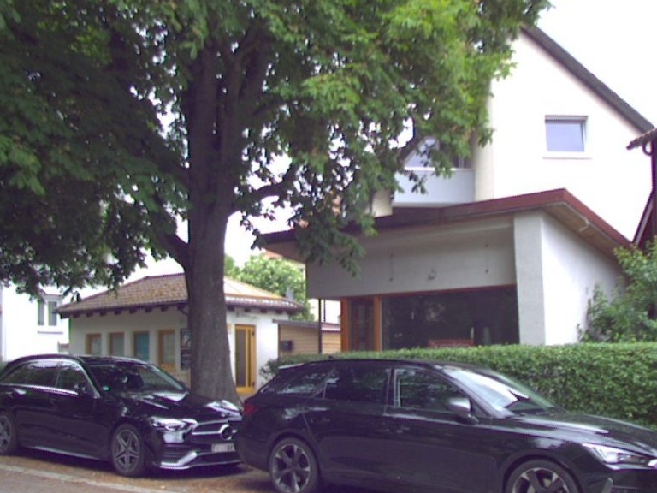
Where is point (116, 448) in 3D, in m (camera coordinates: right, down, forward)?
(-2.55, 2.35, 9.98)

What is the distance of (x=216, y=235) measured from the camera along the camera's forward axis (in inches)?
536

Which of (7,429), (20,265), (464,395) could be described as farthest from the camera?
(20,265)

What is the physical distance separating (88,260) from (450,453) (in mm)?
13962

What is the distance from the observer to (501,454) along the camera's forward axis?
723 centimetres

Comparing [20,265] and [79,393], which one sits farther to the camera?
[20,265]

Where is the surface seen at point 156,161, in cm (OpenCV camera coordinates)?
(-264, -126, 1314)

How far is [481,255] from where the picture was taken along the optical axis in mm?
16563

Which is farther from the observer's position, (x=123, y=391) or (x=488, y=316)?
(x=488, y=316)

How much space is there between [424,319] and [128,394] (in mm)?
11951

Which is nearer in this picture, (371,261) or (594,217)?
(594,217)

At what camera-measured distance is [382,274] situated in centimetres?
1786

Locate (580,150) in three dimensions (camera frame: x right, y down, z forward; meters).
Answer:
(8.95, -3.29, 31.63)

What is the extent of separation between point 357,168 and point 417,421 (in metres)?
3.99

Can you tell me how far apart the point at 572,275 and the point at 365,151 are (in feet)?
24.9

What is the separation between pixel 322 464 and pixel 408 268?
31.1 ft

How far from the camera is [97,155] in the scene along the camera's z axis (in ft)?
37.5

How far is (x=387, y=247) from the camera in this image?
58.1 ft

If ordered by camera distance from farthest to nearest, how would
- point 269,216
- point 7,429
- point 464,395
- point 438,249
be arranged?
point 438,249
point 269,216
point 7,429
point 464,395

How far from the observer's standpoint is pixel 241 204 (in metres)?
12.7

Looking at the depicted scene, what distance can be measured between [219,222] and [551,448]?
7.67 meters

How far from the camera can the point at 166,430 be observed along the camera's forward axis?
9.86 metres

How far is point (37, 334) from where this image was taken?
3136 centimetres
